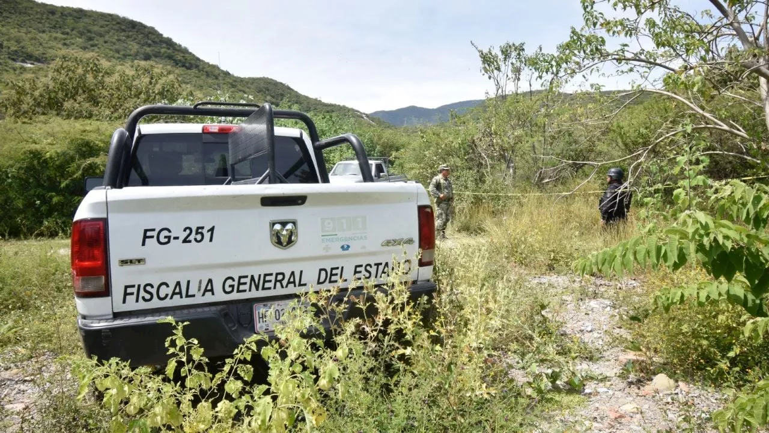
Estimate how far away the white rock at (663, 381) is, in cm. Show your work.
Endpoints: (651, 383), (675, 383)
Physical size ≈ 16.6 cm
Apparent size = 675 − 651 = 24 px
Focal length ≈ 480 px
Distance = focal length × physical size / apparent size = 480 × 16.6 / 24 = 332.0 cm
